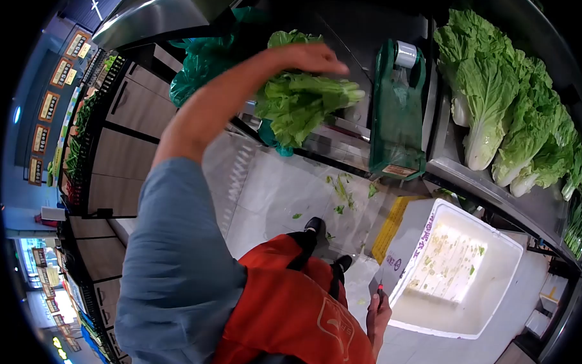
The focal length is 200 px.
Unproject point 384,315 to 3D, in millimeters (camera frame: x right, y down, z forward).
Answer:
(232, 339, 371)

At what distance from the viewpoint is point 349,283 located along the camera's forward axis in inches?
43.62

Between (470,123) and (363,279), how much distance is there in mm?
1123

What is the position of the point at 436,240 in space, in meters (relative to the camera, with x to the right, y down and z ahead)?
(0.658, 0.267, 0.687)

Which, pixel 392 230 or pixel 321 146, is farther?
pixel 321 146

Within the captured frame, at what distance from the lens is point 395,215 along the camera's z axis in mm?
1026

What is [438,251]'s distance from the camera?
0.678 meters

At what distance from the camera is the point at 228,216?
130.3 cm

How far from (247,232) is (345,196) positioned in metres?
0.688

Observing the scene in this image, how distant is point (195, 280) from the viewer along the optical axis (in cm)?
13.9

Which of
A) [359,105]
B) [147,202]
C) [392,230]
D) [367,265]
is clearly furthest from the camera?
[367,265]

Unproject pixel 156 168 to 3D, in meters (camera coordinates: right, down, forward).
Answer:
(-0.164, -0.017, 0.197)

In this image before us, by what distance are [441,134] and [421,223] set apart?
0.297 meters

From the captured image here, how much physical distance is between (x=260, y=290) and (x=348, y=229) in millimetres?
1070

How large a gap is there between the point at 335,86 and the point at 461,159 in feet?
1.257

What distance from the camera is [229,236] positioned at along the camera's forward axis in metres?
1.265

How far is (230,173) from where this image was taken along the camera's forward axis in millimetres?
1384

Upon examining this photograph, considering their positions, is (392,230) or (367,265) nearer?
(392,230)

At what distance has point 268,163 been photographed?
4.428 feet

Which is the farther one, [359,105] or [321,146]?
[321,146]

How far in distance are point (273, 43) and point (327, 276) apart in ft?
2.028

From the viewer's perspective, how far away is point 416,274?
0.698 meters

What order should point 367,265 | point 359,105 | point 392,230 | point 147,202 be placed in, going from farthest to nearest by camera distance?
point 367,265
point 392,230
point 359,105
point 147,202
